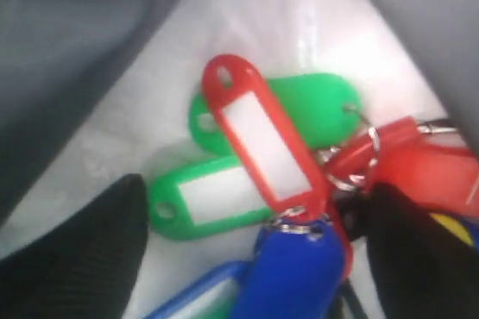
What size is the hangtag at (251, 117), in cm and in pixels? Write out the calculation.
Actual size ≈ 5.0 cm
Edge pixels: (214, 58), (314, 219)
Size in the image = √((314 - 214)² + (219 - 58)²) = 190 px
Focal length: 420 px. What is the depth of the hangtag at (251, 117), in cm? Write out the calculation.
Depth = focal length × actual size / size in the image = 420 × 5.0 / 190 = 11.1 cm
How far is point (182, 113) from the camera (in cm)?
11.9
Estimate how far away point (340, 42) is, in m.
0.11
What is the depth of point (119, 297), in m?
0.09
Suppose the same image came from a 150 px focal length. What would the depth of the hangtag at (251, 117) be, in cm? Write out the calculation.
Depth = focal length × actual size / size in the image = 150 × 5.0 / 190 = 3.9 cm
